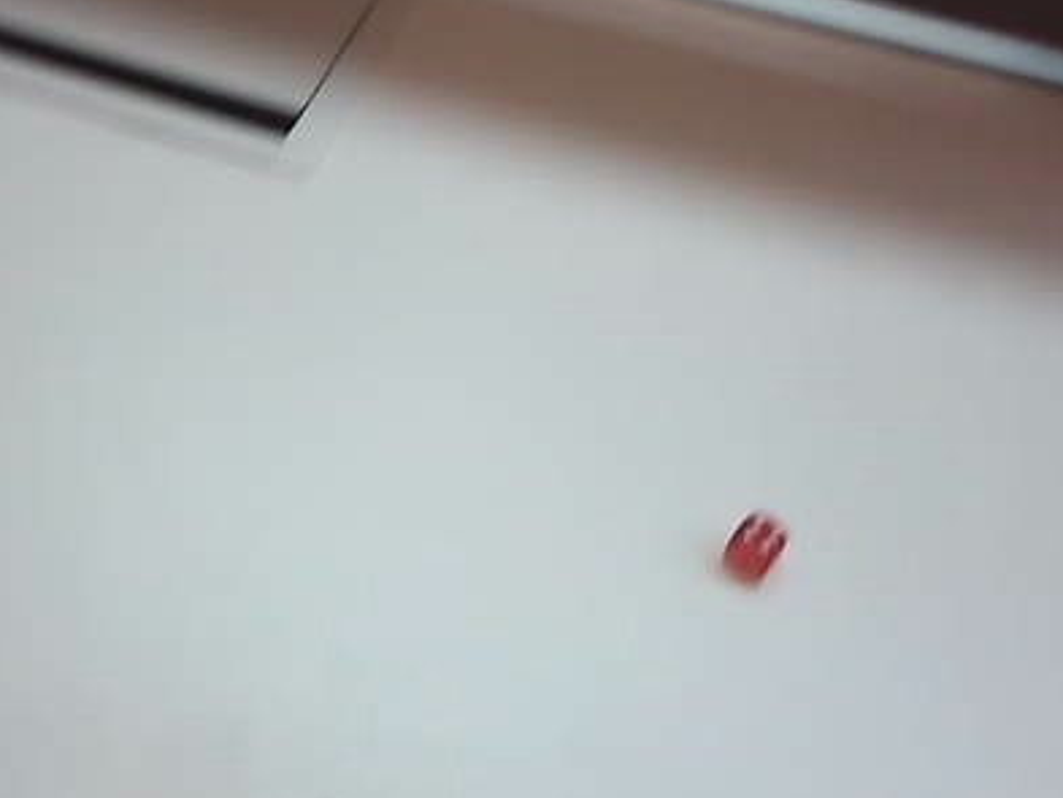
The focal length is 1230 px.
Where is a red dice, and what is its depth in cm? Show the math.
Position in the image: (761, 534)
Opposite edges: (733, 574), (774, 520)
Size in the image = √((774 − 733)² + (574 − 520)²) = 68 px
Actual size ≈ 1.8 cm
Depth = focal length × actual size ÷ size in the image = 1230 × 1.8 ÷ 68 = 32.6 cm
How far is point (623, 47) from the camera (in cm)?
46.7
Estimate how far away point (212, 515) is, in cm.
32.3
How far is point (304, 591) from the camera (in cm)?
31.1
